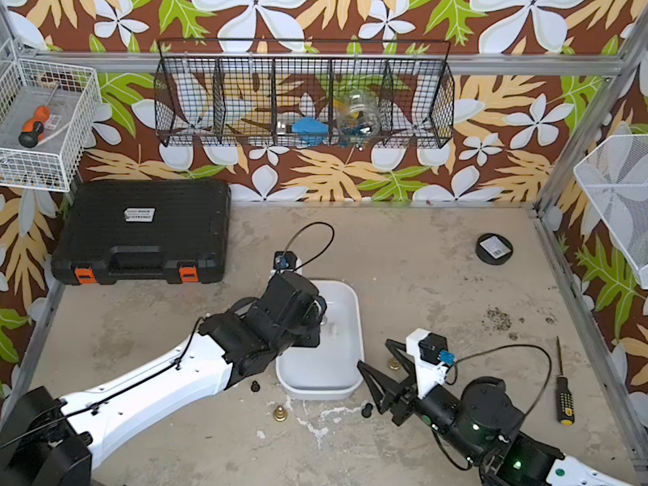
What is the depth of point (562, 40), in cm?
93.9
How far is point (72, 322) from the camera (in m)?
1.034
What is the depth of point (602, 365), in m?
0.996
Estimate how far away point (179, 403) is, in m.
0.522
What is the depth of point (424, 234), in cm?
118.6
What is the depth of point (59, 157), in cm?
77.5
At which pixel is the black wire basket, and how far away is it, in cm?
(254, 91), 101.0 cm
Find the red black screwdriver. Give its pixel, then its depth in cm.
(32, 129), 80.9 cm
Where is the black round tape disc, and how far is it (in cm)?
(493, 248), 112.7 cm
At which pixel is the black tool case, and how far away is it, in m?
(108, 231), 1.107 m
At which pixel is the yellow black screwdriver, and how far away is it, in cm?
(563, 396), 89.2 cm
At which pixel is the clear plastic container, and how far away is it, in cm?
(358, 116), 100.0 cm
